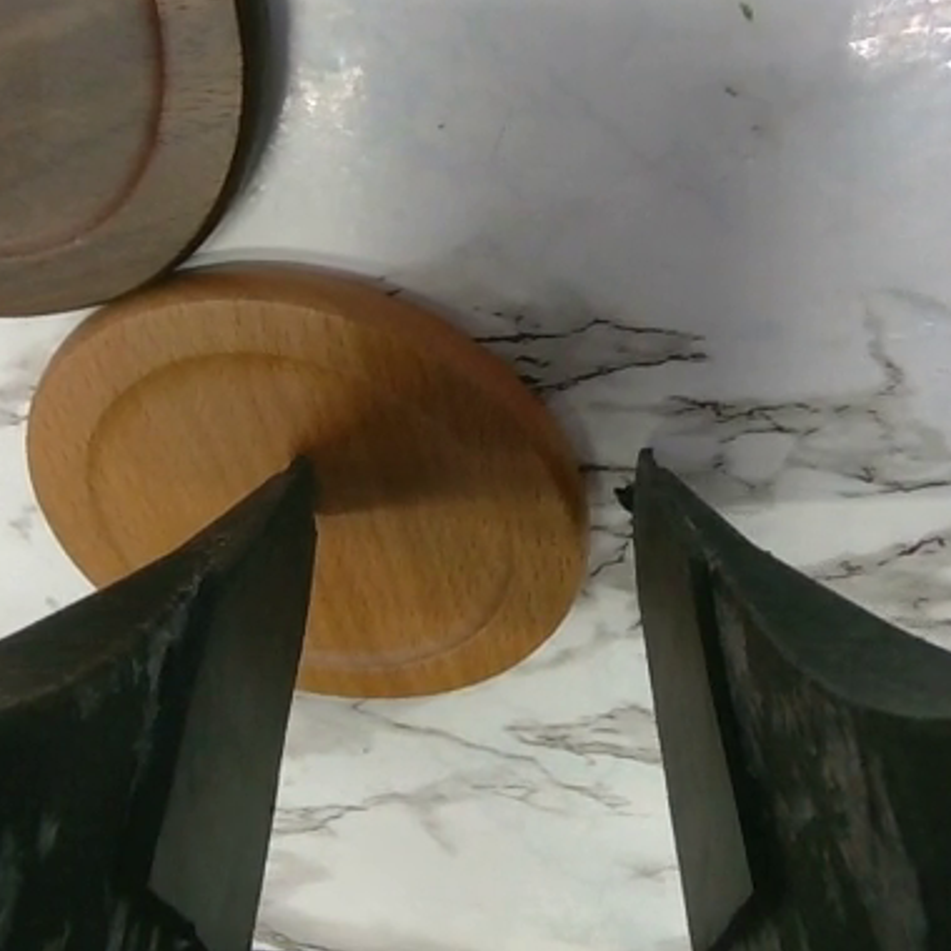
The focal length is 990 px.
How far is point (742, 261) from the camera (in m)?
0.125
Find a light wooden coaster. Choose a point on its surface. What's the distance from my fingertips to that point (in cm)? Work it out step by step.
Where the fingertips would meet: at (472, 491), depth: about 14.9 cm
Light wooden coaster: at (213, 379), depth: about 14.2 cm
Forward = object depth - fingertip depth = 14.2 - 14.9 = -0.7 cm
Right of the fingertips: about -3.7 cm
Down from the fingertips: about -1.7 cm
Total distance = sqrt(forward^2 + right^2 + down^2) = sqrt((-0.7)^2 + (-3.7)^2 + (-1.7)^2) = 4.1 cm
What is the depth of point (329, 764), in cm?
21.2
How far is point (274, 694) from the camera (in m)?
0.121
